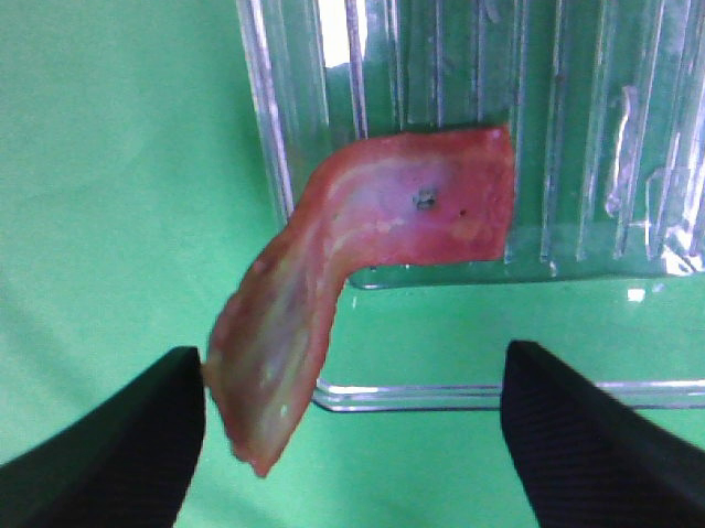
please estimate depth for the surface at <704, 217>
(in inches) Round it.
6 inches
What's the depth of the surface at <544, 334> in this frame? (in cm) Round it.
19 centimeters
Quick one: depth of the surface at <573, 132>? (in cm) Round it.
15 centimeters
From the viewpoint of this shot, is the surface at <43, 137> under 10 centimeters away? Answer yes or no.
no
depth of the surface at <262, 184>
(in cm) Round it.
17 centimeters
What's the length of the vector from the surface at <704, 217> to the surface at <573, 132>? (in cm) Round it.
5 centimeters
